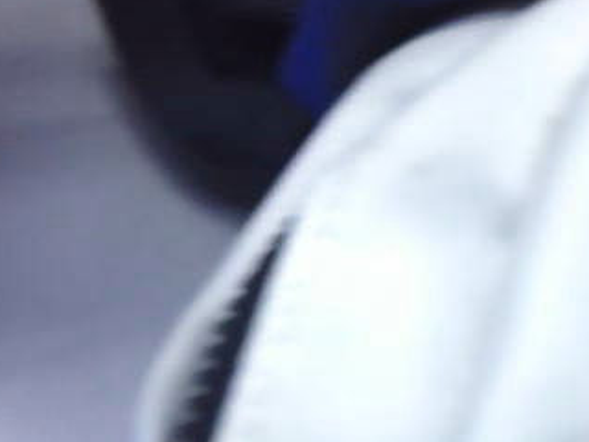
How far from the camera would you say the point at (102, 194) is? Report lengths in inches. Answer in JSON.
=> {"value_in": 8}
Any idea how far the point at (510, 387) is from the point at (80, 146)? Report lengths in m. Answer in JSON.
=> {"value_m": 0.15}
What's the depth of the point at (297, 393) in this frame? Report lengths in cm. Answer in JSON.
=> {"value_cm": 11}
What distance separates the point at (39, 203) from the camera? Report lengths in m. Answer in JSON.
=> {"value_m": 0.21}
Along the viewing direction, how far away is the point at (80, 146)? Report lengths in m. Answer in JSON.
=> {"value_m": 0.22}
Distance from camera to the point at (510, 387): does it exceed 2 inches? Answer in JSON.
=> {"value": true}
